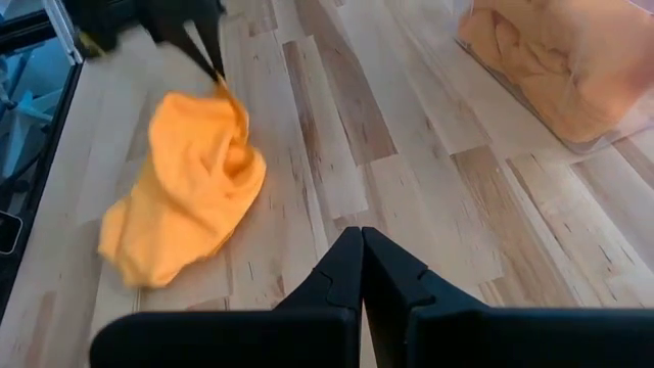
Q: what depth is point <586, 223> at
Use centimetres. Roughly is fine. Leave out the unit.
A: 26
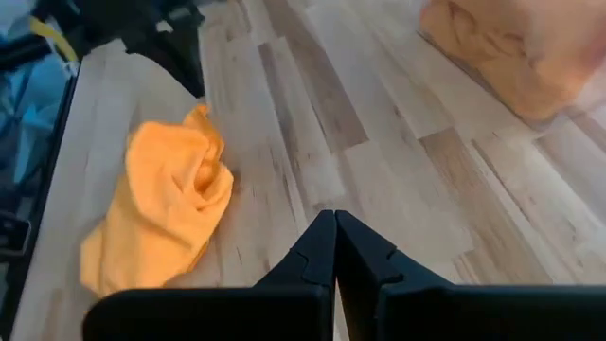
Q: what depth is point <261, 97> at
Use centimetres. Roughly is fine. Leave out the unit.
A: 40
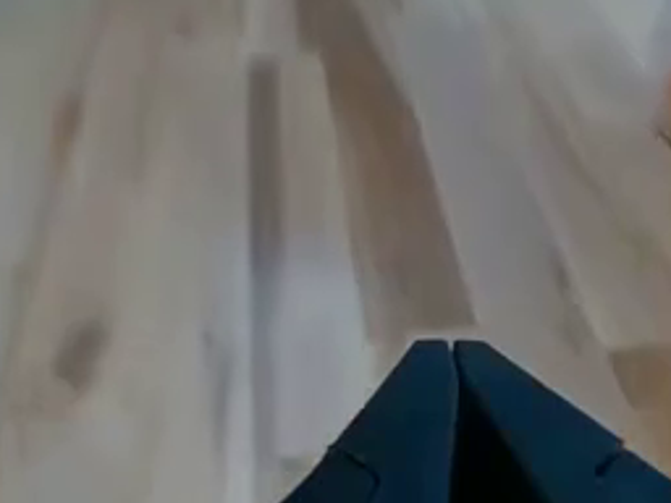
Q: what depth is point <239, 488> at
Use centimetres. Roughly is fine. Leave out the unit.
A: 28
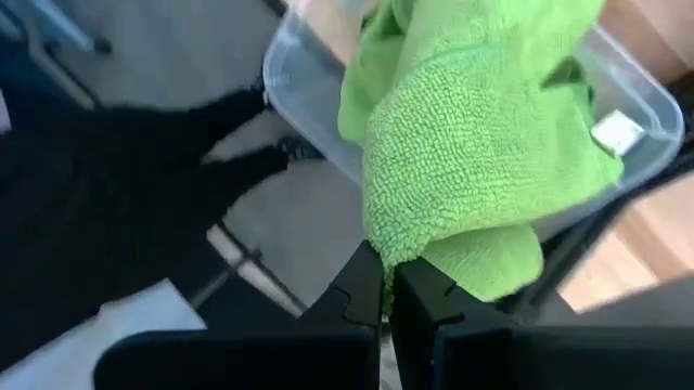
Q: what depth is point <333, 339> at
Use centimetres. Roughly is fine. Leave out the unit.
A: 3
